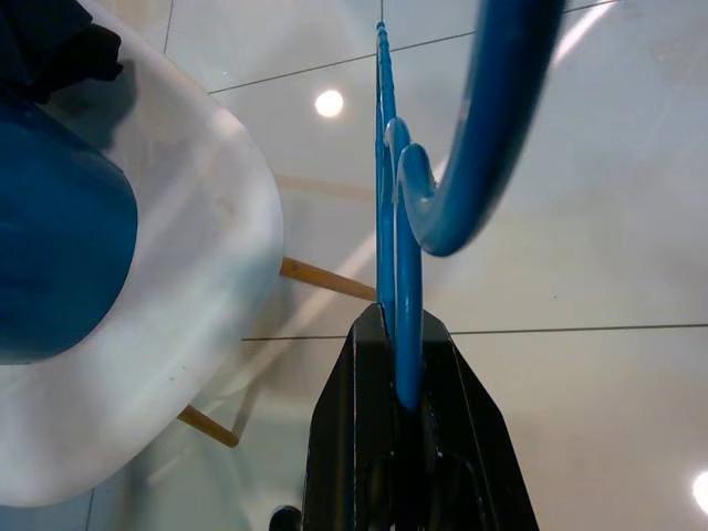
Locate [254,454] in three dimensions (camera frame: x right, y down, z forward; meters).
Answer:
(-0.181, 0.343, 0.793)

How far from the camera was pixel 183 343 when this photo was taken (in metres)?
0.417

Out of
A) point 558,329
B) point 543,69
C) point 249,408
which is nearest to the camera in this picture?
point 543,69

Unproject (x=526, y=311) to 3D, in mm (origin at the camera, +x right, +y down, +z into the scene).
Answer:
(262, 78, 693)

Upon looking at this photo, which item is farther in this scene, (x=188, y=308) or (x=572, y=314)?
(x=572, y=314)

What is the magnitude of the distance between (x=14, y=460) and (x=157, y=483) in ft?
1.524

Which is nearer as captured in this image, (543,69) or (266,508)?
(543,69)

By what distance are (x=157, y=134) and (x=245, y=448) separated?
574 millimetres

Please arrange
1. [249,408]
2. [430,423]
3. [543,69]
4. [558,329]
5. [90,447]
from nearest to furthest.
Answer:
[543,69] → [430,423] → [90,447] → [558,329] → [249,408]

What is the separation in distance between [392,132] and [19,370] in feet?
1.768

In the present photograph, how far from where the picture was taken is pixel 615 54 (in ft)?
2.644

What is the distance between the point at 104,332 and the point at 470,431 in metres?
0.473

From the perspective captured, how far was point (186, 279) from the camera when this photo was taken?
1.421ft

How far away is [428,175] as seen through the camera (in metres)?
0.068

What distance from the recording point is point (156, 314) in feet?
1.429

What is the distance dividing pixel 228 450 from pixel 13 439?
420 mm

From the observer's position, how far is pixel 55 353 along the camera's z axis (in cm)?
44.8

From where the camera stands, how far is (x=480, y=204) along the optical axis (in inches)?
1.96

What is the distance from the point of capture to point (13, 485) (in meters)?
0.424

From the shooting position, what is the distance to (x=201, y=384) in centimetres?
42.1

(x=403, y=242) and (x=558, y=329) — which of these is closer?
(x=403, y=242)

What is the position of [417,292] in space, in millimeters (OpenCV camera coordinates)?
(10, 5, 70)

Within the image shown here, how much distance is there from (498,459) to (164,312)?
0.424 metres
